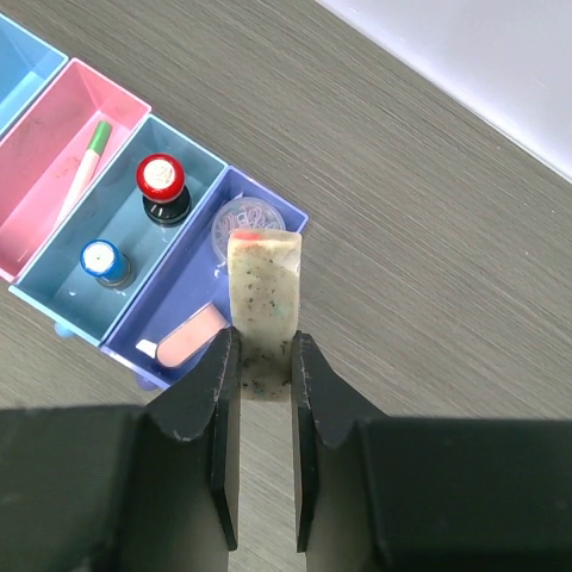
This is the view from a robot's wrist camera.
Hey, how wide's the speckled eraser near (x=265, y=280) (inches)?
0.8 inches
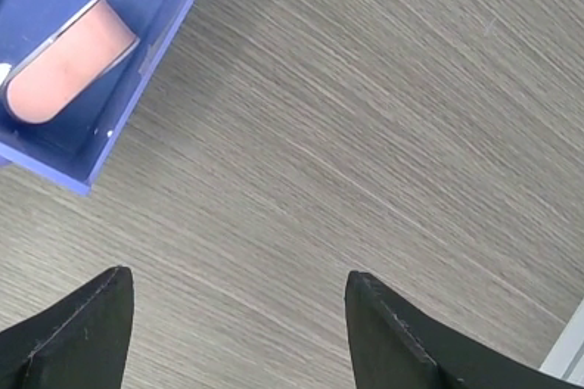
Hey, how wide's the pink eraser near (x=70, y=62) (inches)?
1.0 inches
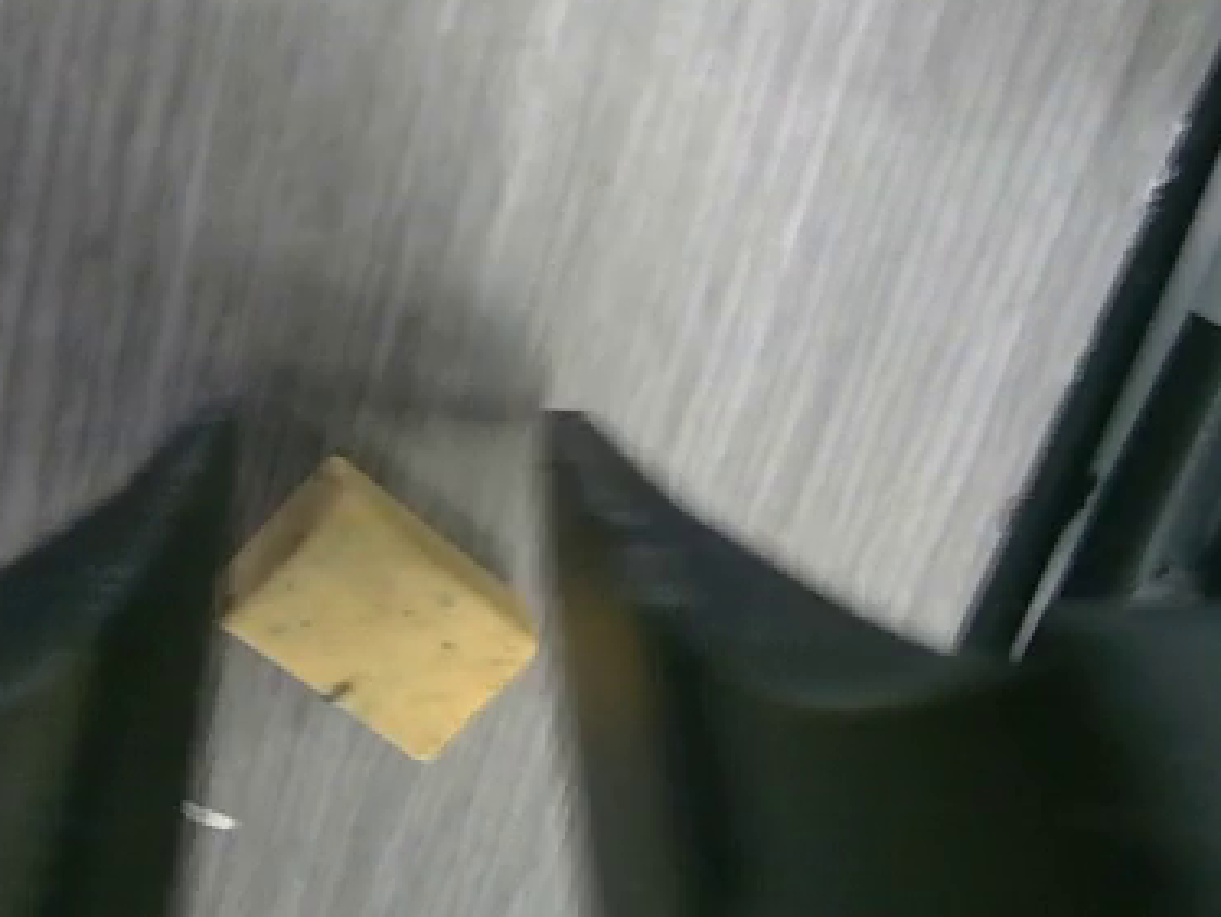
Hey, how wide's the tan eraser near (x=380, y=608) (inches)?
0.9 inches
